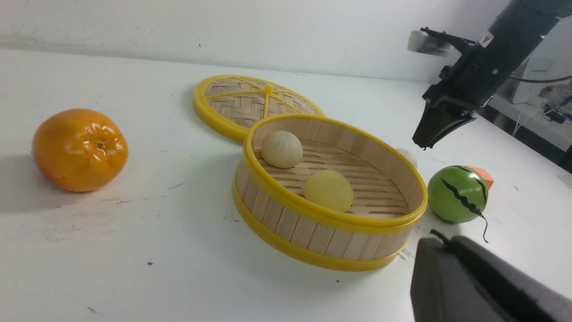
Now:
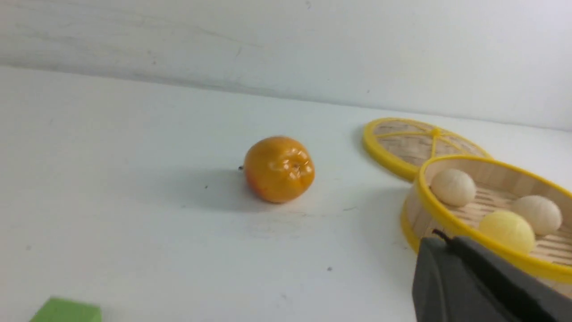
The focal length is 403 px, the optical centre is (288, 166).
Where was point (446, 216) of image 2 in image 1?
[270, 183]
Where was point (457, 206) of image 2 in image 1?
[287, 168]
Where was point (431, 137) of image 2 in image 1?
[263, 95]
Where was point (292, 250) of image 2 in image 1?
[104, 246]
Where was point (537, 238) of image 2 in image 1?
[355, 191]
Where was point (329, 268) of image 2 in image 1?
[149, 263]
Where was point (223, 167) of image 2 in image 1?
[10, 152]
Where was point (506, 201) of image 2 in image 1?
[331, 156]
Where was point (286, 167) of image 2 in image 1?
[87, 148]
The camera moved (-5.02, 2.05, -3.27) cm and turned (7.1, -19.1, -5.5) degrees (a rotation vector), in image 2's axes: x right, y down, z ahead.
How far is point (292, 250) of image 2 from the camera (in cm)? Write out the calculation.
Same point in image 1: (104, 246)
Lens distortion: small
With the camera's turn undone = (104, 246) rotated by (-7.1, 19.1, 5.5) degrees = (238, 279)
Disparity in x = 238 − 292 = -54 px
Pixels from centre = 238 − 288 = -50 px
Depth = (focal length × move right − pixels from centre × move ahead) / disparity = (403 × (-5.02) − (-50) × (-3.27)) / (-54) = (-2023.06 − 163.5) / (-54) = -2186.56 / (-54) = 40.5 cm
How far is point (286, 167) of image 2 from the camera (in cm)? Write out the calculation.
Same point in image 1: (87, 148)
Lens distortion: small
With the camera's turn undone = (87, 148) rotated by (-7.1, 19.1, 5.5) degrees = (236, 186)
Disparity in x = 236 − 286 = -50 px
Pixels from centre = 236 − 288 = -52 px
Depth = (focal length × move right − pixels from centre × move ahead) / disparity = (403 × (-5.02) − (-52) × (-3.27)) / (-50) = (-2023.06 − 170.04) / (-50) = -2193.1 / (-50) = 43.9 cm
